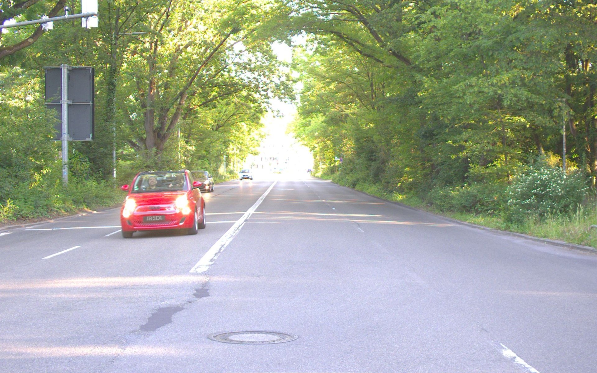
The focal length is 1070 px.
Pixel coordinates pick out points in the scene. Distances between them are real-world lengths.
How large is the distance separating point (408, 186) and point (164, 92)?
25.1 metres

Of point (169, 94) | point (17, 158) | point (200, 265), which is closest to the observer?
point (200, 265)

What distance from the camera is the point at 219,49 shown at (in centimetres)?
7050

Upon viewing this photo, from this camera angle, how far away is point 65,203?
3681cm

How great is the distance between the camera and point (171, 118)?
6996 centimetres

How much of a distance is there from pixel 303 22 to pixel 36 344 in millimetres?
41954

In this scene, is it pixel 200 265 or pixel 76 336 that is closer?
pixel 76 336

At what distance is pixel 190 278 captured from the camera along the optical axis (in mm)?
14318

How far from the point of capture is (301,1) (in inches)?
1828

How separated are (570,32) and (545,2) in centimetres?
248

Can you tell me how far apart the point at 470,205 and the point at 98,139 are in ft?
59.1

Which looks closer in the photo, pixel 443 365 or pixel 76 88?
pixel 443 365

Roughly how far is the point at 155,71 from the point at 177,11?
579 cm

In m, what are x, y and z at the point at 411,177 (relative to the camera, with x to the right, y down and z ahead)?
(5.68, -0.25, 52.59)

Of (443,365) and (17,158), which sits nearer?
(443,365)

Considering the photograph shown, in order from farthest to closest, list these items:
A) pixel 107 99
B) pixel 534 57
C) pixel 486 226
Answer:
pixel 107 99 → pixel 534 57 → pixel 486 226

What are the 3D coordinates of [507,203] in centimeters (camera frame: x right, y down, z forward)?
(616, 59, 3107)

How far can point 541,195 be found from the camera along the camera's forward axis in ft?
82.7

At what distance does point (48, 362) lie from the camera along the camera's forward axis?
27.3 feet

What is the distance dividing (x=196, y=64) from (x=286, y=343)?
210 feet

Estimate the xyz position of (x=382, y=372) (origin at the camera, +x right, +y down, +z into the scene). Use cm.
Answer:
(64, 139, 786)

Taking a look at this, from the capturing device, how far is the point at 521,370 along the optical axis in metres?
8.02

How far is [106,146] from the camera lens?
50237mm
